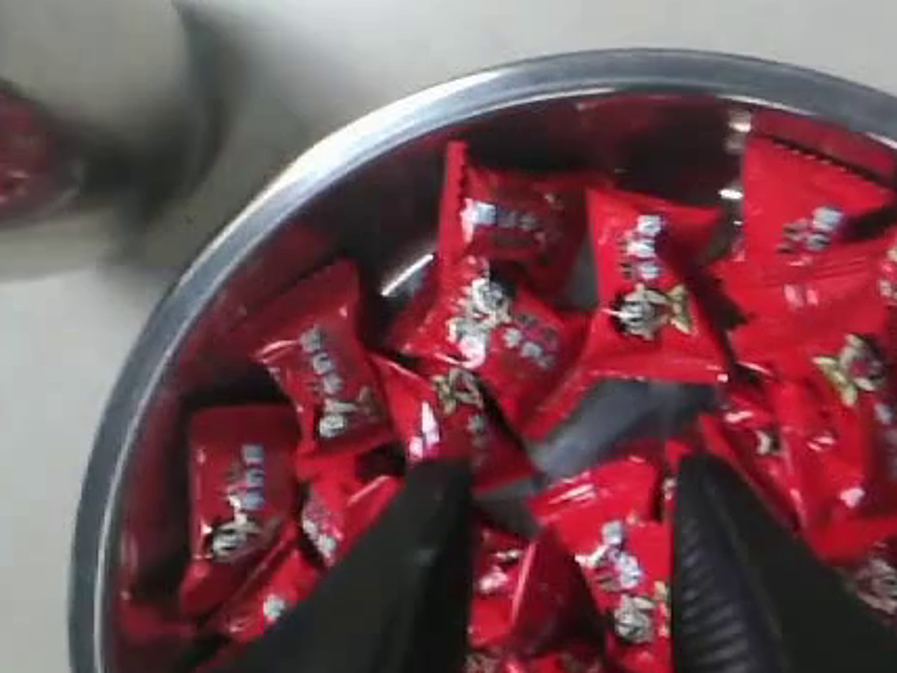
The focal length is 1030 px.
Lining up with the wide steel bowl at column 360, row 195 — what's the left/right and up/down move for the gripper?
Left 0.040 meters, up 0.013 meters
how much to move the arm left or right and up or down so it lines up with the small steel cup at column 59, row 120
Left 0.087 meters, up 0.032 meters
Does the TCP fall short of the red candy at column 304, row 335 after 0.19 meters along its heading? (yes/no)
No
How far in front of the end effector tip, along its axis, is the wide steel bowl at column 360, row 195?
0.089 meters
how far left or right do the fingers have to go to be in line with the red candy at column 304, row 335
Left 0.054 meters
Estimate how much forward motion is left before the fingertips draw level with the small steel cup at column 59, row 120.
0.074 meters
